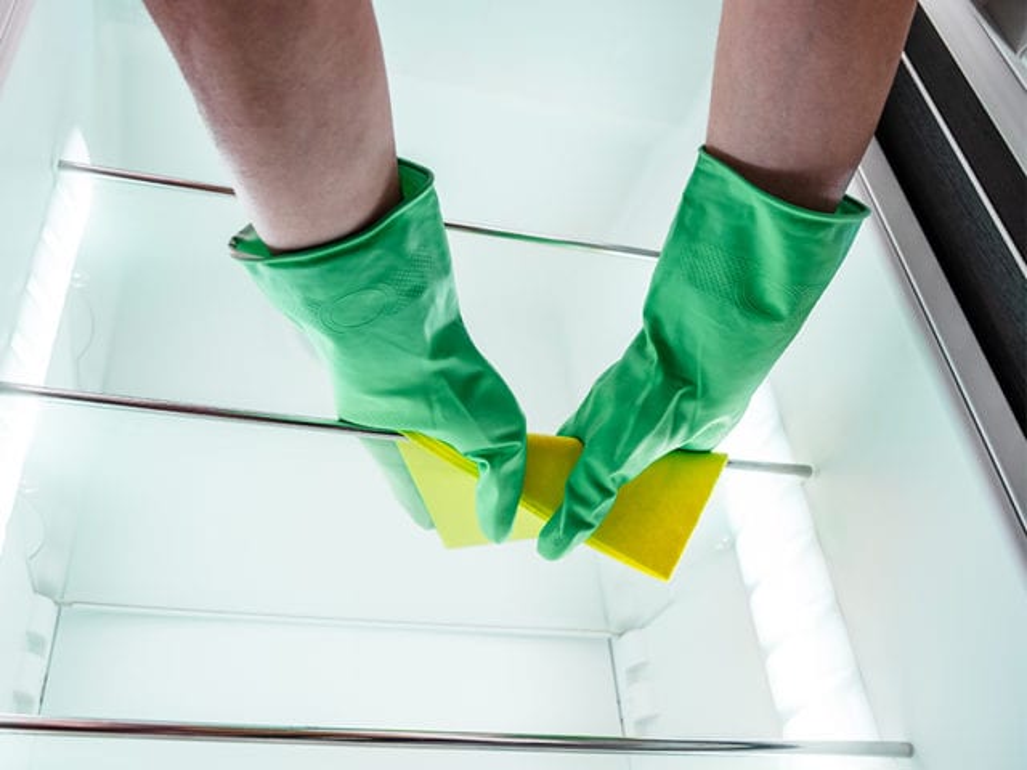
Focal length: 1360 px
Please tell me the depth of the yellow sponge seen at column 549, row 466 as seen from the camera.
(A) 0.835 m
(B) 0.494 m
A
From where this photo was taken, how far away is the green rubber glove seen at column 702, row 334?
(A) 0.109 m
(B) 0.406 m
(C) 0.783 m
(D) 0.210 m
C
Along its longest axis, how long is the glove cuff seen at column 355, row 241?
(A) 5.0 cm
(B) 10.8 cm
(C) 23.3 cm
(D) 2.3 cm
B
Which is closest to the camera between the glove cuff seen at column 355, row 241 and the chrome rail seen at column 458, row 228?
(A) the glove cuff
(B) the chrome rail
A
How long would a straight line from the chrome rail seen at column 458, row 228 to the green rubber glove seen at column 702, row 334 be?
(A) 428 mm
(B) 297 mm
B
